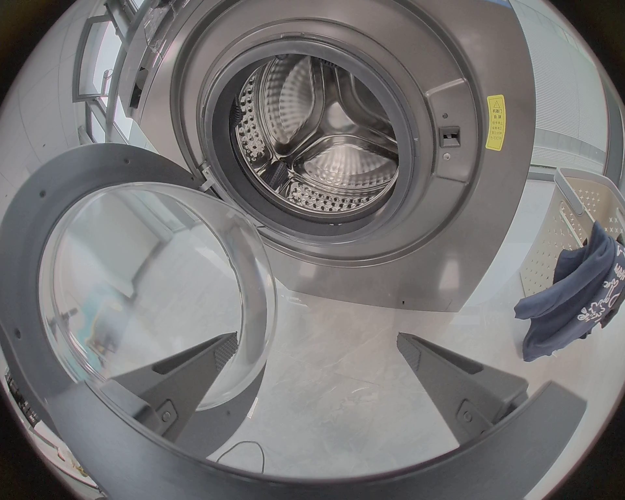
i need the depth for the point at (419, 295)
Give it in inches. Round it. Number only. 14
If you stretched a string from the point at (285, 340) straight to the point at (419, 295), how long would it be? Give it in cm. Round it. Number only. 46
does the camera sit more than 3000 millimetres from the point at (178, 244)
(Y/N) N.
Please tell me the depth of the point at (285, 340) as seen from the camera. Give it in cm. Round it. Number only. 56
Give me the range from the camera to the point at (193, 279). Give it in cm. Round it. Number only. 118
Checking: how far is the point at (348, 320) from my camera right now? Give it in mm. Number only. 516
